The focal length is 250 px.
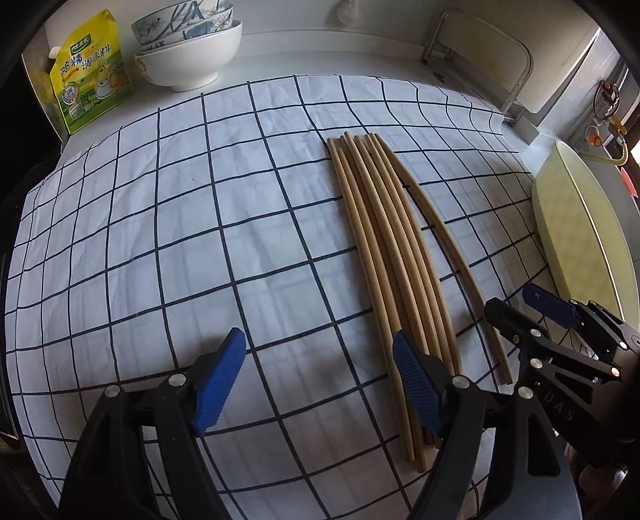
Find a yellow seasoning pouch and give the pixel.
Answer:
(90, 72)

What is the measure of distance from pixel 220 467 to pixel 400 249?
0.172 m

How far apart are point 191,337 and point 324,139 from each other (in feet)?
0.591

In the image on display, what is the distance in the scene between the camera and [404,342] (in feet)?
0.339

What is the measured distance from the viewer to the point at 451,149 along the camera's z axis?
21.3 centimetres

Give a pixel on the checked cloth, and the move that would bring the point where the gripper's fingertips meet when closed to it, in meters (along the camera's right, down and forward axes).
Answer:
(160, 240), offset (-0.105, -0.053, 0.007)

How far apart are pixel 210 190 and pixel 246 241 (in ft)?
0.169

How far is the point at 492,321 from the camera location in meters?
0.130

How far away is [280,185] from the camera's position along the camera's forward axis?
164 millimetres

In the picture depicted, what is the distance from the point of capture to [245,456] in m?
0.099

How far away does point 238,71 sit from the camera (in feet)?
0.776

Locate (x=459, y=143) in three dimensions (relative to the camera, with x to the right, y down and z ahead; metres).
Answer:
(0.160, -0.143, 0.221)

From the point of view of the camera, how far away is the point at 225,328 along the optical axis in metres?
0.125

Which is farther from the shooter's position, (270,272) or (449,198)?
(449,198)

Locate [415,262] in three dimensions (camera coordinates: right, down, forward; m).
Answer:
(0.062, -0.004, 0.149)

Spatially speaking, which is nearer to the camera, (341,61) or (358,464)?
(358,464)

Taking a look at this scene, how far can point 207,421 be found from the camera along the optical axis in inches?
2.56

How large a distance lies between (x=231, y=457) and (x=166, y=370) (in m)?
0.061

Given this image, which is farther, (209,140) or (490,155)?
(490,155)
